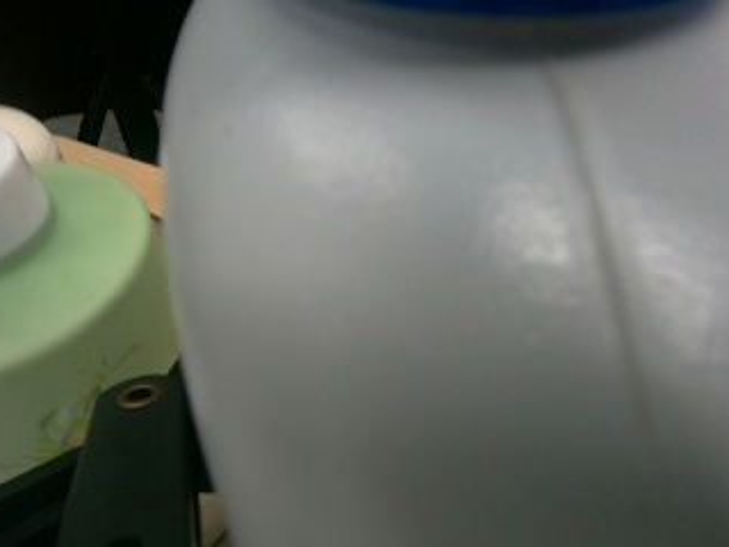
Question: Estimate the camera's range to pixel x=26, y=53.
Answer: 4.0 ft

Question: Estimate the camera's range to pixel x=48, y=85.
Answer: 4.3 ft

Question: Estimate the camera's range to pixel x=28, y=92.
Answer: 4.2 ft

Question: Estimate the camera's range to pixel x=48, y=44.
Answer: 4.1 ft

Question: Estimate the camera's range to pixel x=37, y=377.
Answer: 0.4 ft

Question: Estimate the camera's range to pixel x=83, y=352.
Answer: 0.4 ft

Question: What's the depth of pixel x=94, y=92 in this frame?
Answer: 4.4 ft

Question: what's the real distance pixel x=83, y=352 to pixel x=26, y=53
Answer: 4.8 ft

